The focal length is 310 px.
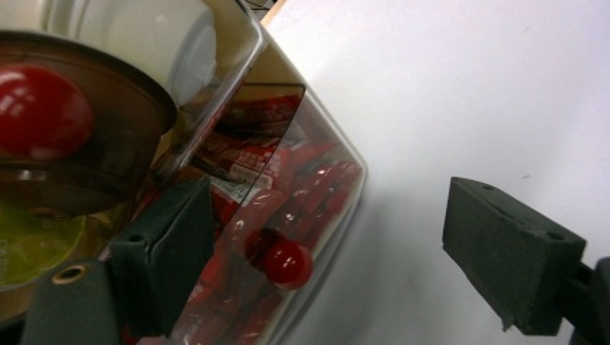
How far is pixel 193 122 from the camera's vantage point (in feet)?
0.312

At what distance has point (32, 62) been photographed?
0.230ft

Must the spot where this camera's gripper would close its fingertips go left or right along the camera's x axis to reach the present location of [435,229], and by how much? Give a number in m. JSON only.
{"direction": "right", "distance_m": 0.051}

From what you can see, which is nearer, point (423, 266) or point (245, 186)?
point (245, 186)

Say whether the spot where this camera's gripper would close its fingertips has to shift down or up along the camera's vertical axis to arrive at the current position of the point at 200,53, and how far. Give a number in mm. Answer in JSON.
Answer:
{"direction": "up", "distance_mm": 43}

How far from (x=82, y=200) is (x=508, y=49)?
0.214 meters

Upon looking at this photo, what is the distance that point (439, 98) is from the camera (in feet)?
0.612

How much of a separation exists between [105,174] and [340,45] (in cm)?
25.7

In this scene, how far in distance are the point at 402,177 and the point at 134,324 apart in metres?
0.142

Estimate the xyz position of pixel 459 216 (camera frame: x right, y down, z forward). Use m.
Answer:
(0.044, 0.012, 0.087)

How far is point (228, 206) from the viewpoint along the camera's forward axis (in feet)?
0.376

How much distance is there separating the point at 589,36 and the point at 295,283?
0.607 feet

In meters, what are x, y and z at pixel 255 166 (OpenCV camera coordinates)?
(-0.019, -0.002, 0.123)

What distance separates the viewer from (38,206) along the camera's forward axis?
0.075 meters

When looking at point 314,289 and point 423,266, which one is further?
point 314,289

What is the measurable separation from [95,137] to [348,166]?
0.102 m

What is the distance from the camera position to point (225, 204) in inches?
4.57

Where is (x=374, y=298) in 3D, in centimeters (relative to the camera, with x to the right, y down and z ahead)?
(3.3, 5.8, 14.3)

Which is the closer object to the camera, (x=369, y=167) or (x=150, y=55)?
(x=150, y=55)

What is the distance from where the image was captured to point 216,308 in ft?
0.382

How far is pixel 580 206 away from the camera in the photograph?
11.8 centimetres

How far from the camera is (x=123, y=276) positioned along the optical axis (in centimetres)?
6.1

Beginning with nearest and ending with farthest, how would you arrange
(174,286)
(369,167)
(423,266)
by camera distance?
1. (174,286)
2. (423,266)
3. (369,167)

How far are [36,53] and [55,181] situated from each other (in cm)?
2.9

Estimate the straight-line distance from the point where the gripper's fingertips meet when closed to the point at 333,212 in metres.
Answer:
0.033

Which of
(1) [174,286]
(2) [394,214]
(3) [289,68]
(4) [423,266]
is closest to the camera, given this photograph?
(1) [174,286]

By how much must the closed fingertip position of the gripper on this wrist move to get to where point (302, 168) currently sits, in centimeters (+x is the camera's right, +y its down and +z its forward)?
(-1.1, -0.8, 1.6)
